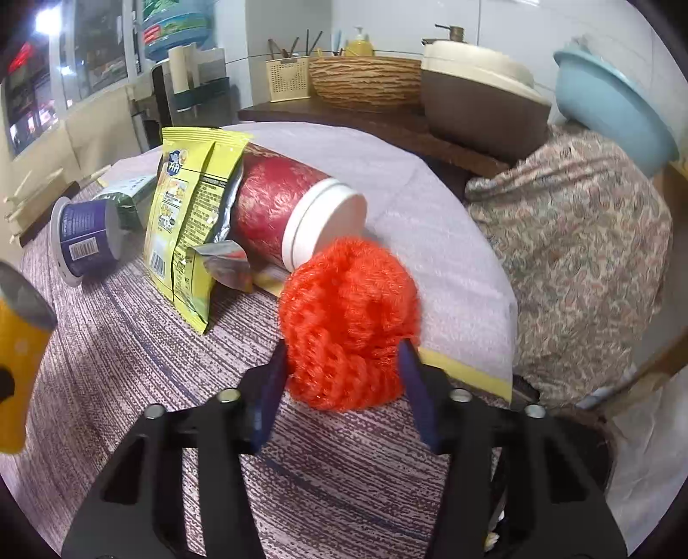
Q: How far is the surface at (402, 89) from the surface at (182, 86) in millimeters? A rough figure will do. Just the number.
A: 651
Q: Is the surface at (535, 366) less than 200 millimetres from the camera?
A: no
Q: The surface at (182, 86) and the surface at (385, 327): which of them is farther from the lens?
A: surface at (182, 86)
Q: Which lies at the greater depth: the surface at (206, 262) or the surface at (402, 89)?
A: surface at (402, 89)
Q: What is the distance between the surface at (535, 366) and the surface at (385, 327), measured point to point in millimeters? A rough figure will do. Just the number.
A: 584
Q: How far is the surface at (334, 272) from where the picture was taken in millimeters? A rough figure will do. Just the number.
A: 109
